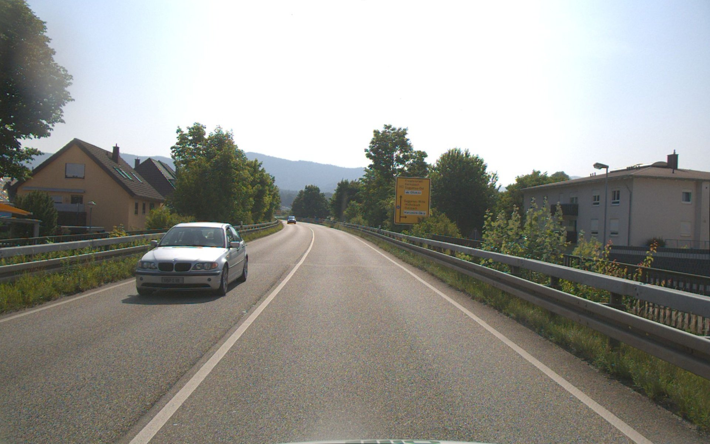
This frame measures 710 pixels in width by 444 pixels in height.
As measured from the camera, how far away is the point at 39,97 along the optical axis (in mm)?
22962

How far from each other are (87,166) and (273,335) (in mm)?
48742

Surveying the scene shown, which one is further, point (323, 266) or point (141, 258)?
point (323, 266)

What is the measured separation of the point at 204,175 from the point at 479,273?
88.1ft

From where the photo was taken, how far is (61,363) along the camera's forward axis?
21.0 ft

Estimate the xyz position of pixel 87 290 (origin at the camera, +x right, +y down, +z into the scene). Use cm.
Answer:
(-570, 143, 1243)

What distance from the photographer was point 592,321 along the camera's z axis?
22.3ft

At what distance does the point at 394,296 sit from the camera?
12287mm

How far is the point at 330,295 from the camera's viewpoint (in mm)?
12287

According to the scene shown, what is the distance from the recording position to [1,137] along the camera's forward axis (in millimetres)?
21468

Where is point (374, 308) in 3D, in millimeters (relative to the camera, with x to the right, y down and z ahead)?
(243, 1505, 10526)

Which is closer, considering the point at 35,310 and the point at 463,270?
the point at 35,310

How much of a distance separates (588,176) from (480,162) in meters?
12.6

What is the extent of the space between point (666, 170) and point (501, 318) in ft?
185

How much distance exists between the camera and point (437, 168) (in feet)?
234

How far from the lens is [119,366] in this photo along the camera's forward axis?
621 cm

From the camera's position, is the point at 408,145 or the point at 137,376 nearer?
the point at 137,376

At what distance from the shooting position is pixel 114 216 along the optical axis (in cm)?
5122

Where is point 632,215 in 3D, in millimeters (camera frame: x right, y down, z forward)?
(23690, -226, 52142)

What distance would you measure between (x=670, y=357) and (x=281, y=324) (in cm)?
528

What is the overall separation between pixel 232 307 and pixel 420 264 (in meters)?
10.0

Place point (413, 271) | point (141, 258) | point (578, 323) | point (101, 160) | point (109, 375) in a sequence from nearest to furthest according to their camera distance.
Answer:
point (109, 375) < point (578, 323) < point (141, 258) < point (413, 271) < point (101, 160)

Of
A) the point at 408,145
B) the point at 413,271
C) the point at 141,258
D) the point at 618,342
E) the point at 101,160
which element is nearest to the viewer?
the point at 618,342
